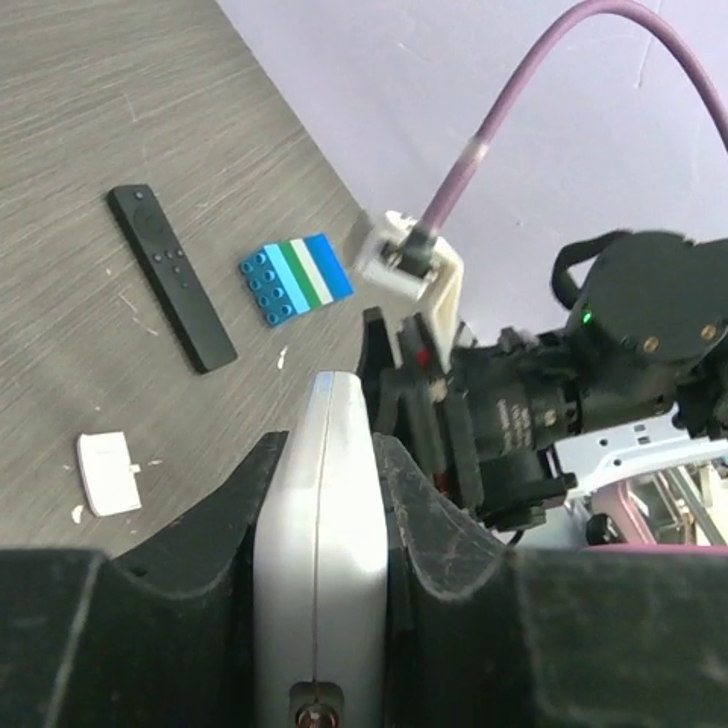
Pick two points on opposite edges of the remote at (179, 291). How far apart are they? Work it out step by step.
Physical span: about 15.0 cm
Endpoints: (124, 186), (219, 368)
Span in the image = sqrt((219 - 124)^2 + (368 - 186)^2) = 205 px
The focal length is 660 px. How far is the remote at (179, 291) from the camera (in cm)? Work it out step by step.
Depth = focal length * physical span / span in the image = 660 * 15.0 / 205 = 48.3 cm
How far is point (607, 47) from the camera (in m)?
0.632
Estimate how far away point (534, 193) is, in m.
0.726
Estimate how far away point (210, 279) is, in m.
0.529
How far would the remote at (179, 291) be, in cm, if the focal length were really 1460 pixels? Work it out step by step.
Depth = focal length * physical span / span in the image = 1460 * 15.0 / 205 = 106.8 cm
